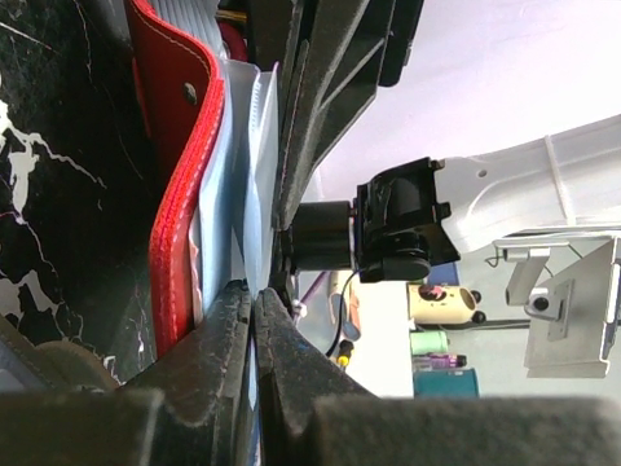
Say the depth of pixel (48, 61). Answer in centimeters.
16.0
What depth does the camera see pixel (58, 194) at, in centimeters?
16.2
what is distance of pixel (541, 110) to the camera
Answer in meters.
0.733
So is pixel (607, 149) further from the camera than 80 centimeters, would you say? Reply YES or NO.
NO
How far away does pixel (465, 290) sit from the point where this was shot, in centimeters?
310.2
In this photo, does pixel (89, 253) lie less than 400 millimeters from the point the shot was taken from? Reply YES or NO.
YES
